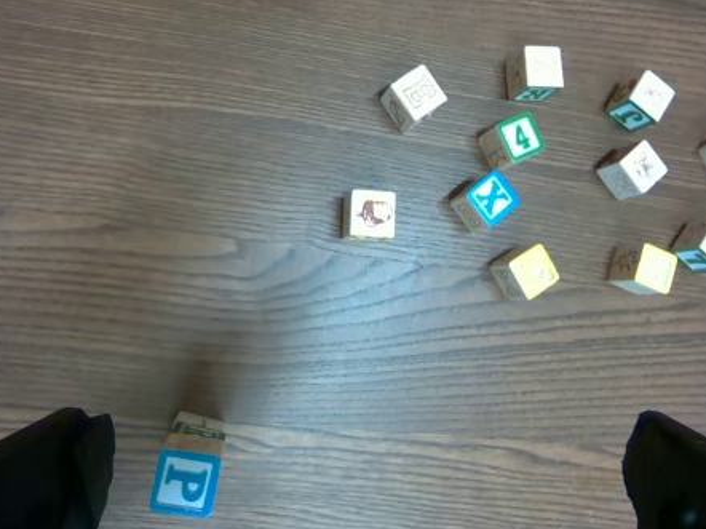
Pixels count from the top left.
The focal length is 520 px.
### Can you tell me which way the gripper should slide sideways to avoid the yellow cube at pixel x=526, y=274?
left

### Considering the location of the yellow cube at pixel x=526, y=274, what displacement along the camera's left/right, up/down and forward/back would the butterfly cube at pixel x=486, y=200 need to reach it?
right by 2.8 cm, down by 5.1 cm, forward by 0.1 cm

